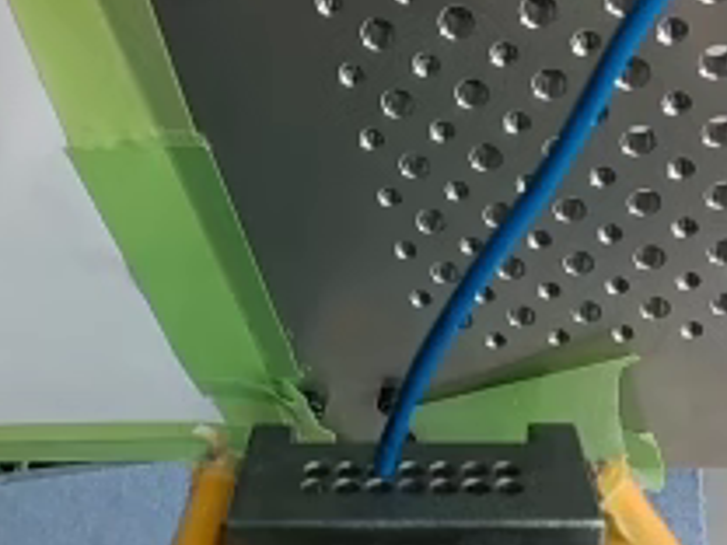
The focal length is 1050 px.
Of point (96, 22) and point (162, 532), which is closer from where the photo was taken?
point (96, 22)

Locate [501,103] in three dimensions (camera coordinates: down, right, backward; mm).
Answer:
(-44, 36, -278)

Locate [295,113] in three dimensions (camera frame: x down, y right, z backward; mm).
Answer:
(-43, -19, -293)

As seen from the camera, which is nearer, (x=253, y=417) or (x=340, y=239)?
(x=340, y=239)

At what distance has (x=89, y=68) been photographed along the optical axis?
0.297 metres

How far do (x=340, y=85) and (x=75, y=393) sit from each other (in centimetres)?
18.6

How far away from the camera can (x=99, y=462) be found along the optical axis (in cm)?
43.4

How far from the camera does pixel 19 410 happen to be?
0.421m

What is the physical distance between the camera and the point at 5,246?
35.4 cm

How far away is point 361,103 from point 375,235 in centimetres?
4.6

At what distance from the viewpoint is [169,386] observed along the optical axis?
0.390m

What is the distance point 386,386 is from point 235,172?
9.7cm

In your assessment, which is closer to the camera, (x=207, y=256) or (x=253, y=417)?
(x=207, y=256)

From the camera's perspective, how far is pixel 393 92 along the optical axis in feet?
0.932

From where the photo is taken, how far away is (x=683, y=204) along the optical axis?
289 mm

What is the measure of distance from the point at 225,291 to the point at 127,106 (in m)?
0.072

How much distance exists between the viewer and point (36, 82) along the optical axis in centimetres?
30.4

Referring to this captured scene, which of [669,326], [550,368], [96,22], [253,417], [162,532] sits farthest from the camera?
[162,532]

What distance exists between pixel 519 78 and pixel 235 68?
7.5 centimetres

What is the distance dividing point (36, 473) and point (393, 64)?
10.25 inches

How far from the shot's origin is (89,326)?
374 mm

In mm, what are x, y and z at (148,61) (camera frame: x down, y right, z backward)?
(-57, -58, -291)

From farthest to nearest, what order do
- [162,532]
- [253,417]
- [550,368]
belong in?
[162,532] > [253,417] > [550,368]
